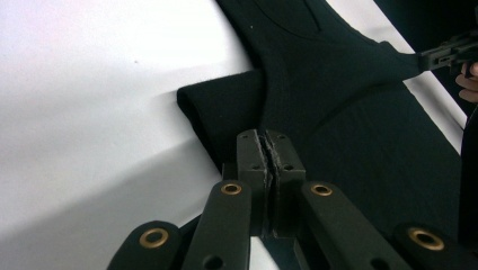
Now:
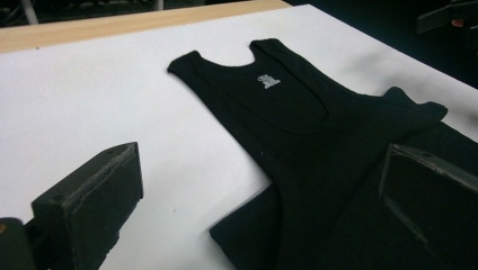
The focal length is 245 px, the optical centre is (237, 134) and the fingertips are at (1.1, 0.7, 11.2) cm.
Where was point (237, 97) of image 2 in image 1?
out of view
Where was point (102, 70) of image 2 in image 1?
out of view
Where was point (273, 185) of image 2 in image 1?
[255, 68]
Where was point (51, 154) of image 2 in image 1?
out of view
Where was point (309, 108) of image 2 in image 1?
[304, 18]
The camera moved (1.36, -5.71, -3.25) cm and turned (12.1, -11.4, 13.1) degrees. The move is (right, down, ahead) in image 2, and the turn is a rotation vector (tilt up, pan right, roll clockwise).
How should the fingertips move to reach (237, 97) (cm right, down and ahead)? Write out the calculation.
In image 1: out of view, so can't triangulate
Depth by eye ~ 28.6 cm
Right of the camera = (x - centre x) * depth / focal length = (237 - 237) * 28.6 / 245 = 0.0 cm
Down from the camera = (y - centre y) * depth / focal length = (97 - 134) * 28.6 / 245 = -4.3 cm
From the fingertips = (right, down, depth) - fingertips = (0.0, -4.3, 28.6) - (1.1, 0.7, 11.2) = (-1.1, -5.0, 17.4) cm
Is that point where the fingertips would close? no
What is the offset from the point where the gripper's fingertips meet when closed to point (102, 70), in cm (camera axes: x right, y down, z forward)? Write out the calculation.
In image 1: out of view, so can't triangulate
Depth by eye ~ 27.0 cm
Right of the camera ~ -15.1 cm
Down from the camera ~ -7.1 cm
From the fingertips = (right, down, depth) - fingertips = (-15.1, -7.1, 27.0) - (1.1, 0.7, 11.2) = (-16.2, -7.8, 15.8) cm
Is that point where the fingertips would close? no
